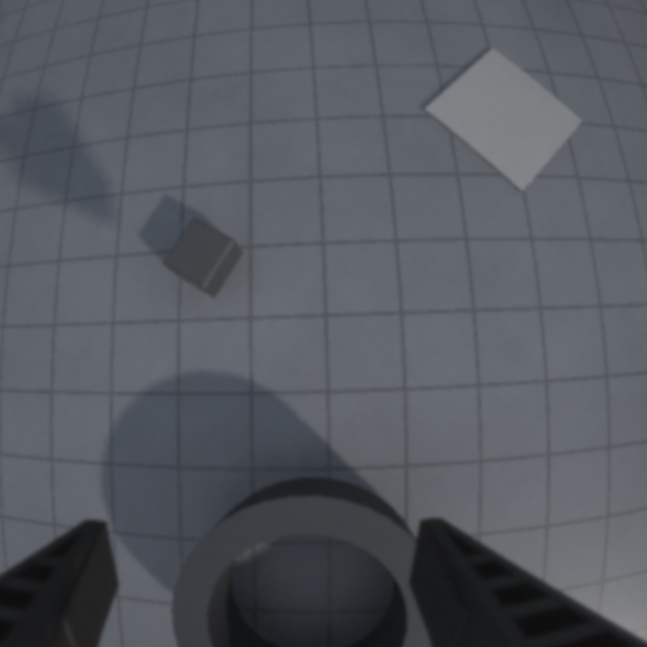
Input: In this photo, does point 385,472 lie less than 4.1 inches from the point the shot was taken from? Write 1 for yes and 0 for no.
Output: 0
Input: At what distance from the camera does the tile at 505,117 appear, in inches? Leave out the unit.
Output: 9.6
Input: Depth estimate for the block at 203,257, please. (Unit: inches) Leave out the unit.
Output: 8.5
